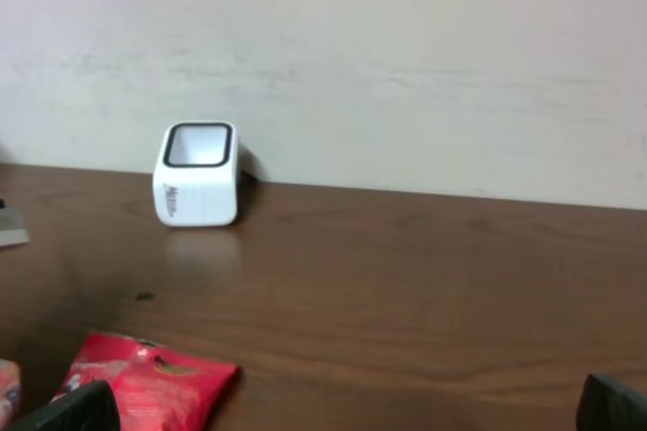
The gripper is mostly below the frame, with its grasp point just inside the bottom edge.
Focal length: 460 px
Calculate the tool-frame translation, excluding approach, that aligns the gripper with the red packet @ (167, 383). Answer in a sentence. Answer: It's 4.1 inches left and 4.4 inches down.
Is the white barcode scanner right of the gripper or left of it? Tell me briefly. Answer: left
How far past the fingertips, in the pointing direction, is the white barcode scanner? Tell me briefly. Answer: 15.6 inches from the fingertips.
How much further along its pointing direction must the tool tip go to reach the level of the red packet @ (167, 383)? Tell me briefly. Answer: 5.6 inches forward.
